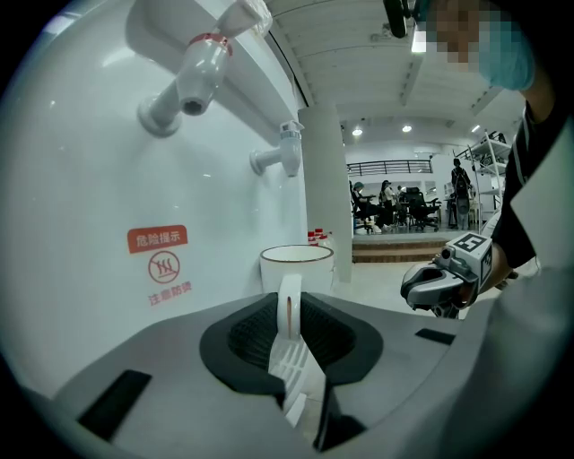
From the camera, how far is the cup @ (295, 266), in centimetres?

12.0 centimetres

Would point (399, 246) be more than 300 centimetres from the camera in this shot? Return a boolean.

False

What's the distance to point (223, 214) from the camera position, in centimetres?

11.9 centimetres

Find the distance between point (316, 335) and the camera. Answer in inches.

3.1 inches

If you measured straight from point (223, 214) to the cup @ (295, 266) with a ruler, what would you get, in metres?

0.082 metres

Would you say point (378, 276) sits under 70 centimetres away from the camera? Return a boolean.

False

